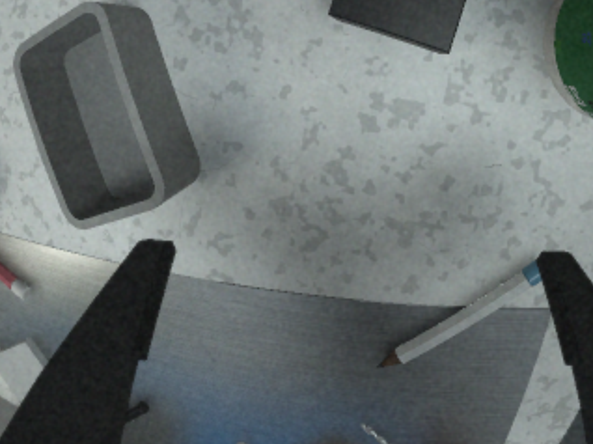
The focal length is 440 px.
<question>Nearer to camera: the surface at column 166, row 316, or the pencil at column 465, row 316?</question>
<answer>Of the surface at column 166, row 316 and the pencil at column 465, row 316, the shallower in depth is the pencil at column 465, row 316.</answer>
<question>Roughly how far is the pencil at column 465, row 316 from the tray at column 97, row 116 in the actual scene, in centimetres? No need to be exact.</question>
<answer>The distance of the pencil at column 465, row 316 from the tray at column 97, row 116 is about 21 centimetres.</answer>
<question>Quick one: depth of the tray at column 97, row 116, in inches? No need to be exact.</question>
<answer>Along the camera's viewing axis, the tray at column 97, row 116 is 9 inches out.</answer>
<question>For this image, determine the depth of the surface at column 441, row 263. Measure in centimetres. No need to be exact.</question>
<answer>The surface at column 441, row 263 is at a depth of 21 centimetres.</answer>
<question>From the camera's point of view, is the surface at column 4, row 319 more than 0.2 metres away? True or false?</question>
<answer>True</answer>
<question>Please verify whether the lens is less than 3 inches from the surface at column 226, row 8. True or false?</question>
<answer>False</answer>
